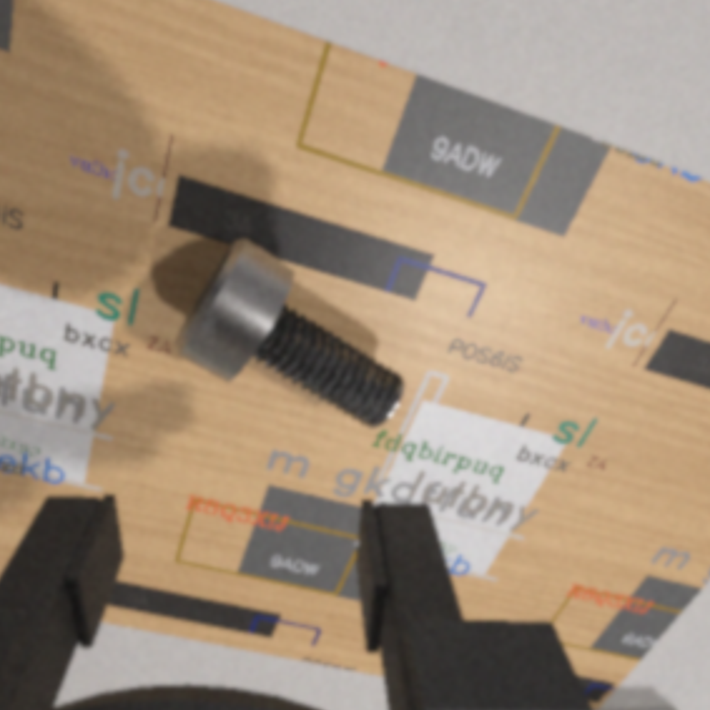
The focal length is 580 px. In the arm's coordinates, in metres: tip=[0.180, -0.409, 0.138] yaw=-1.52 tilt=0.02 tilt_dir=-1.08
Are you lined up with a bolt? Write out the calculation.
Bolt: at (289, 342)
Where the gripper would land: (257, 355)
Gap right in the picture ~ 0.010 m
Gap up in the picture ~ 0.017 m
Picture right, in the arm's axes = (cos(yaw), sin(yaw)) = (cos(-1.52), sin(-1.52)) = (0.051, -0.999)
Picture up, in the arm's axes = (-sin(yaw), cos(yaw)) = (0.999, 0.051)
Move = gap right * picture right + gap up * picture up = 0.010 * (0.051, -0.999) + 0.017 * (0.999, 0.051) = (0.017, -0.009) m
Goal = tip + move = (0.180, -0.409) + (0.017, -0.009) = (0.197, -0.418) m
Length of the move = sqrt(0.017**2 + (-0.009)**2) = 0.019 m
Lined up (within 0.02 m)? 0.019 < 0.02, so yes
